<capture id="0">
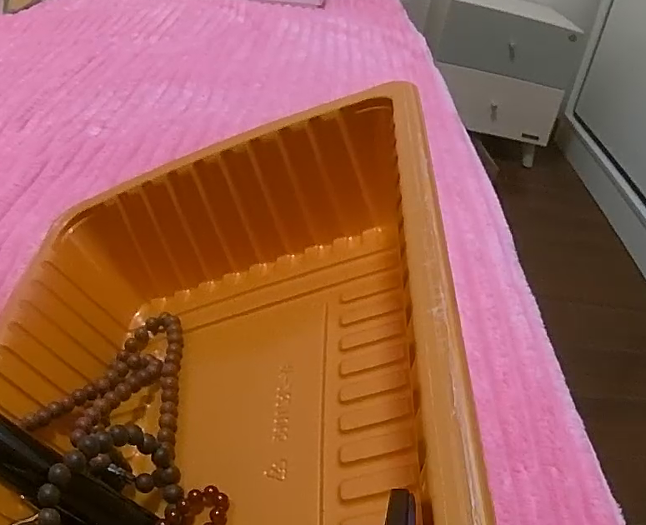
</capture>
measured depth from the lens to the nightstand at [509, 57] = 163.4 centimeters
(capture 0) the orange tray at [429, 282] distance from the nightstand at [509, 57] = 165.2 centimeters
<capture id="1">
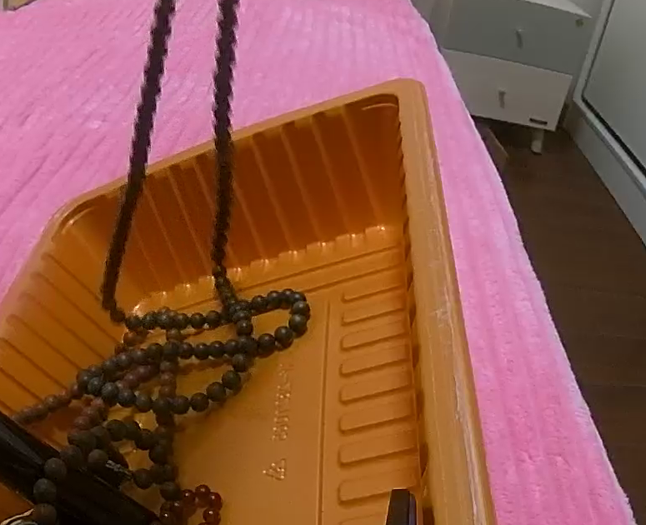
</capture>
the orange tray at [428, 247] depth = 15.7 centimeters
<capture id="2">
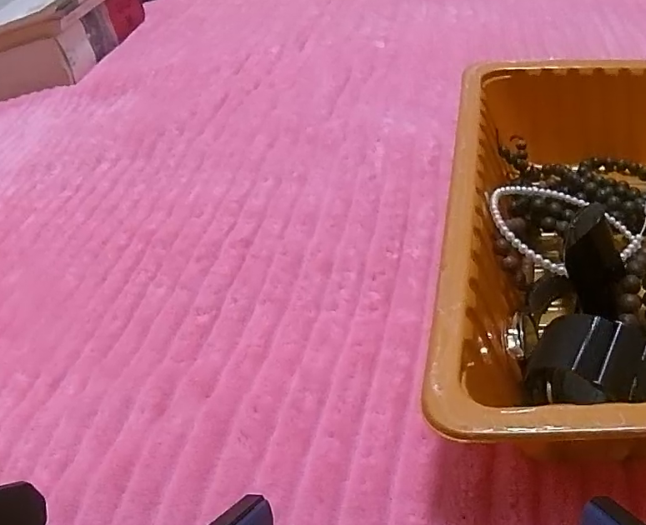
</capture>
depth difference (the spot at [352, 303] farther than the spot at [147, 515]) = 7.8 centimeters
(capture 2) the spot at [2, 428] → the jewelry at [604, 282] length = 28.1 centimeters
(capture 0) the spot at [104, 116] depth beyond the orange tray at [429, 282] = 38.4 centimeters
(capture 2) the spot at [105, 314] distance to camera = 32.5 centimeters
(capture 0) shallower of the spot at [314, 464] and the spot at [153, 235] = the spot at [314, 464]
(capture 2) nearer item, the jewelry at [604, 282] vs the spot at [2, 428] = the jewelry at [604, 282]
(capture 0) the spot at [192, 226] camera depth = 32.2 centimeters
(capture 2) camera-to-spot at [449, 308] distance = 21.0 centimeters
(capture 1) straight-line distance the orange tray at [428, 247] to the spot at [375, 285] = 11.4 centimeters
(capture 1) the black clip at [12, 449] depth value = 18.1 centimeters
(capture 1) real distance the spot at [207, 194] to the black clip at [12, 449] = 16.7 centimeters
